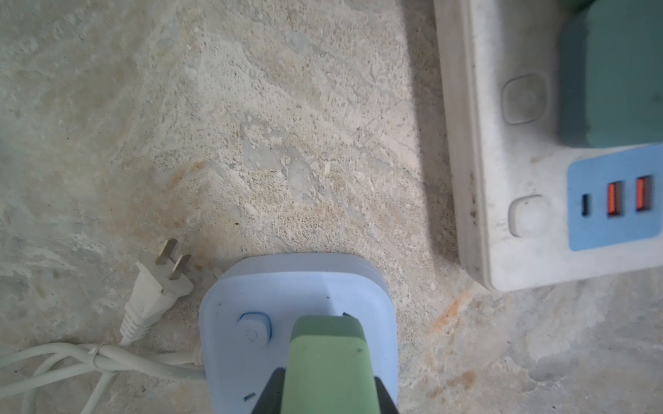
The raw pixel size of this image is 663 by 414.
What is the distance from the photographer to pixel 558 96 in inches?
4.13

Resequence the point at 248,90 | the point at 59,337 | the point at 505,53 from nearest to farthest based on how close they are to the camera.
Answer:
1. the point at 505,53
2. the point at 248,90
3. the point at 59,337

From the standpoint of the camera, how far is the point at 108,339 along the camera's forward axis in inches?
6.34

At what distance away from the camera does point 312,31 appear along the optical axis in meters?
0.132

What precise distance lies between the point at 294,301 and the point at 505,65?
12.1 centimetres

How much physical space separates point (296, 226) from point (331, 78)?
7.2cm

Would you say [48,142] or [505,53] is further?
[48,142]

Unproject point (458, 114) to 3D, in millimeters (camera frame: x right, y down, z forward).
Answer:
(54, -36, 118)

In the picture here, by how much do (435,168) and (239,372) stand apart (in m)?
0.138

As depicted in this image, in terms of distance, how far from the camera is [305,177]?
14.2cm

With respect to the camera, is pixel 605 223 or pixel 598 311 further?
pixel 598 311

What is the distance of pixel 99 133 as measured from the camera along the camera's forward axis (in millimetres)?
142

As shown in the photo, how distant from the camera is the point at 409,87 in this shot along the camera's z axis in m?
0.134

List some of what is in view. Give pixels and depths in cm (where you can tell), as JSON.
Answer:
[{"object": "blue socket", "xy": [303, 290], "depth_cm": 11.8}, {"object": "pale-green plug", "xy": [326, 380]}]

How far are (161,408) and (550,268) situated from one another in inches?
9.44

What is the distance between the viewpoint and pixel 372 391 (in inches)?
2.71

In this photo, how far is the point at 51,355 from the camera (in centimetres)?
16.3

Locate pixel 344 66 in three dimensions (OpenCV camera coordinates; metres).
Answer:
(0.006, -0.063, 0.134)
